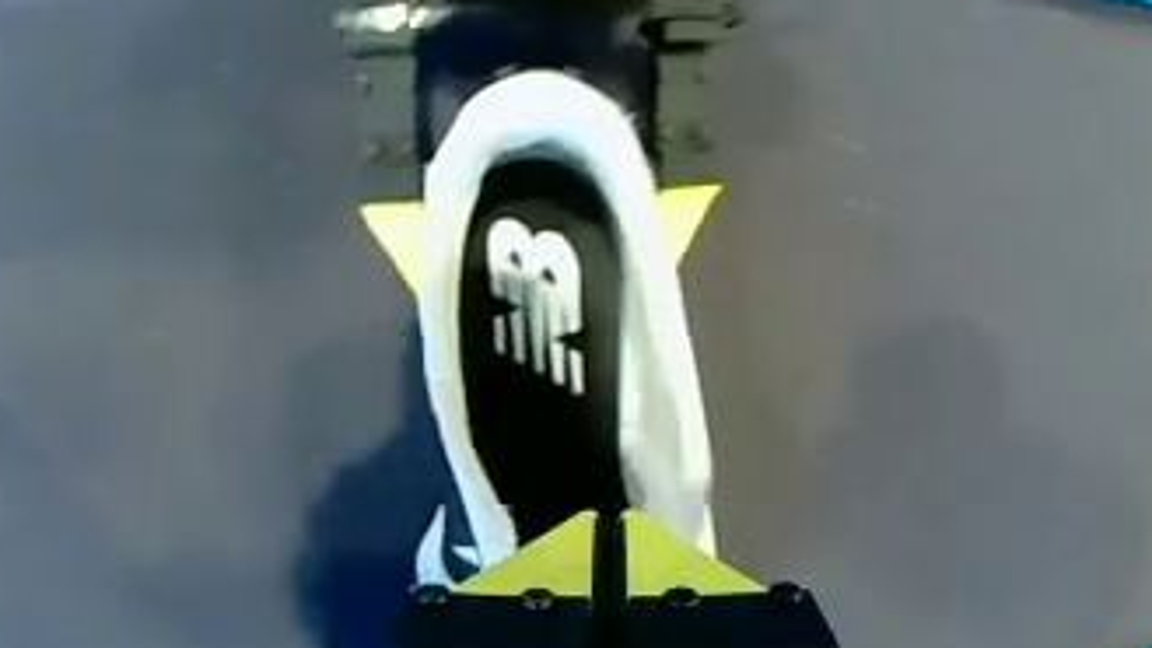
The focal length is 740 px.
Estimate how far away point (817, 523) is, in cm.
29.9
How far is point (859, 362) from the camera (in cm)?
30.6
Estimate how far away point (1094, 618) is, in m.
0.319
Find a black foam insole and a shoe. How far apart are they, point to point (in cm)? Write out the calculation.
Black foam insole: at (544, 274), depth ≈ 24.7 cm
Shoe: at (558, 355), depth ≈ 24.5 cm
Offset across the image ≈ 2.7 cm
Depth offset = 24.7 - 24.5 = 0.2 cm
Total distance = sqrt(offset across the image^2 + depth offset^2) = sqrt(2.7^2 + 0.2^2) = 2.7 cm
